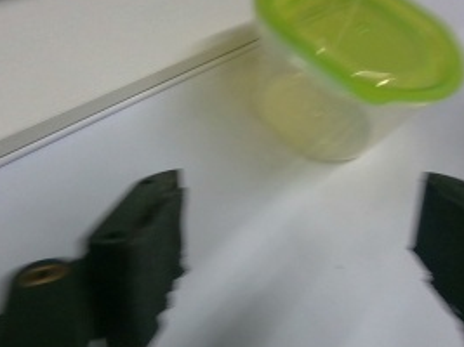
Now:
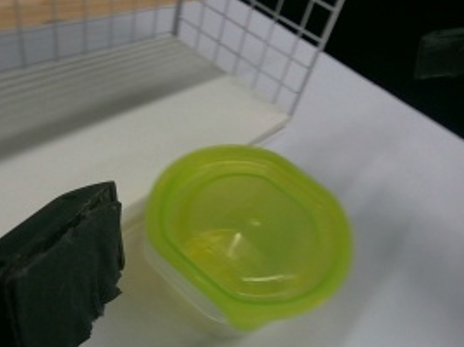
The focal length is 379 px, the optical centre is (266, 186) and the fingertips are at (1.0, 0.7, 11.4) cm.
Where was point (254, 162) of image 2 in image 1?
out of view
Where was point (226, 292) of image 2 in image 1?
[346, 73]
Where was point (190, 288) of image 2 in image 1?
[308, 67]
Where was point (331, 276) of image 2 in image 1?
[447, 80]
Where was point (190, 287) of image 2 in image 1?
[308, 65]
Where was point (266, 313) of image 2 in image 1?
[391, 95]
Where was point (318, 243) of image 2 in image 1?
[426, 58]
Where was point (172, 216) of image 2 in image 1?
[281, 3]
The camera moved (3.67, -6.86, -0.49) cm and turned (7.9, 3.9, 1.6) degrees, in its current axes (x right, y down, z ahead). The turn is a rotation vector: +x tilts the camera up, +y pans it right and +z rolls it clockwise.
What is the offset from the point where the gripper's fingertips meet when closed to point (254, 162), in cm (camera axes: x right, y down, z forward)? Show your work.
Match in image 1: out of view, so can't triangulate
Depth ≈ 22.5 cm
Right of the camera = (x - centre x) · depth / focal length = (254 - 266) · 22.5 / 379 = -0.7 cm
Down from the camera = (y - centre y) · depth / focal length = (162 - 186) · 22.5 / 379 = -1.4 cm
From the fingertips = (right, down, depth) - fingertips = (-0.7, -1.4, 22.5) - (1.0, 0.7, 11.4) = (-1.7, -2.1, 11.1) cm
Between the fingers? no
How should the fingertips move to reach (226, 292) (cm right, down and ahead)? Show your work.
Match in image 1: (346, 73)
Lens distortion: small
Corrected for the turn = (346, 73) rotated by (-7.9, -3.9, -1.6) degrees = (315, 127)
Shift in y = 127 - 292 = -165 px
Pixels from centre = 127 - 186 = -59 px
Depth = (focal length · move down - pixels from centre · move ahead) / shift = (379 · (-6.86) - (-59) · (-0.49)) / (-165) = (-2599.94 - 28.91) / (-165) = -2628.85 / (-165) = 15.9 cm
Right of the camera = (x - centre x) · depth / focal length = (226 - 266) · 15.9 / 379 = -1.7 cm
Down from the camera = (y - centre y) · depth / focal length = (292 - 186) · 15.9 / 379 = 4.4 cm
From the fingertips = (right, down, depth) - fingertips = (-1.7, 4.4, 15.9) - (1.0, 0.7, 11.4) = (-2.7, 3.7, 4.5) cm
Between the fingers? no
